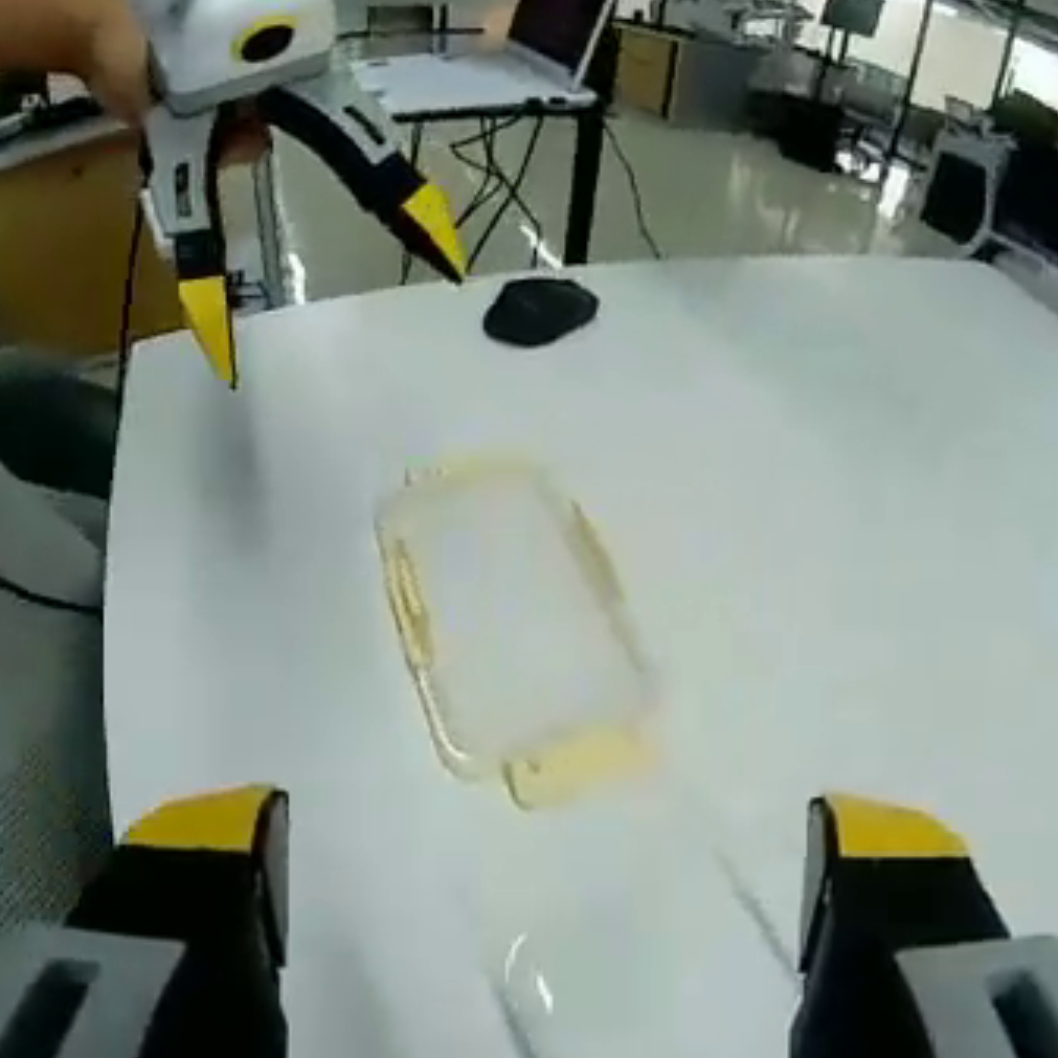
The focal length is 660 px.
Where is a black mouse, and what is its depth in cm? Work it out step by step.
Position in the image: (538, 309)
Endpoints: (485, 312), (598, 312)
Size in pixels = 598 - 485 = 113 px
Physical size ≈ 9.4 cm
Distance = focal length * physical size / size in pixels = 660 * 9.4 / 113 = 54.9 cm
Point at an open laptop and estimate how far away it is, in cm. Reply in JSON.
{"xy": [547, 23], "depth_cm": 66.0}
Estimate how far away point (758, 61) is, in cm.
406.9
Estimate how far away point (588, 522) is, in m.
0.380
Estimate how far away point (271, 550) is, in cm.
34.3
